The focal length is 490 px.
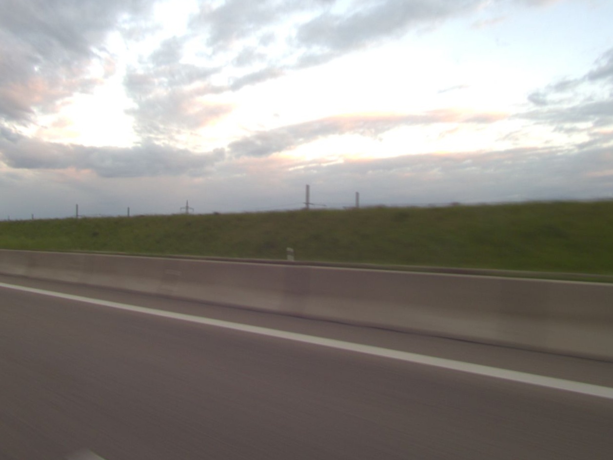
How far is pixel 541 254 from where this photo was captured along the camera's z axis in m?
26.2

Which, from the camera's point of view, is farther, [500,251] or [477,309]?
[500,251]

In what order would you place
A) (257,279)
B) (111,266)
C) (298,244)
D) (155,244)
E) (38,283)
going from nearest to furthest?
1. (257,279)
2. (111,266)
3. (38,283)
4. (298,244)
5. (155,244)

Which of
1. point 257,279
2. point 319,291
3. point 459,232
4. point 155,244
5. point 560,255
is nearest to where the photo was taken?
point 319,291

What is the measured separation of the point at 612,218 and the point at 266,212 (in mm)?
26447

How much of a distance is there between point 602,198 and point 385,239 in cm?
1219

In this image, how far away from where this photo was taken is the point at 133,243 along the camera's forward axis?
49.3 m

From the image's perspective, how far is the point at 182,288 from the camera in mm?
9896

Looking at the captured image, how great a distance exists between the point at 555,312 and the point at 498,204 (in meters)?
27.5

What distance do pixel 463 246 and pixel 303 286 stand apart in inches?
896

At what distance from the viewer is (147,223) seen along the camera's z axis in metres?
53.3

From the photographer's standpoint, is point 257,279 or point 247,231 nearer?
point 257,279

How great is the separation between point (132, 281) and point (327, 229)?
26.0 metres

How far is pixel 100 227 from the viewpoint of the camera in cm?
5815

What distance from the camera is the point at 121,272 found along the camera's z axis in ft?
37.5

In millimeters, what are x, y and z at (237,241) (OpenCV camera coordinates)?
(-5879, 923, 40583)

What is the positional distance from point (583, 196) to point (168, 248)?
32.6m

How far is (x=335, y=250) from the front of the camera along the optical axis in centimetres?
3360

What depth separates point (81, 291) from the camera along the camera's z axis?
11371 millimetres

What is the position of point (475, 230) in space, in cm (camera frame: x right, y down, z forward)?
(998, 3, 2987)

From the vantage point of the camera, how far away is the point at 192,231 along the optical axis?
4607 cm

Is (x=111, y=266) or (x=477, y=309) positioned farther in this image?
(x=111, y=266)

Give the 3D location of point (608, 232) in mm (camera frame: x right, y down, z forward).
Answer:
(15075, 133, 25810)
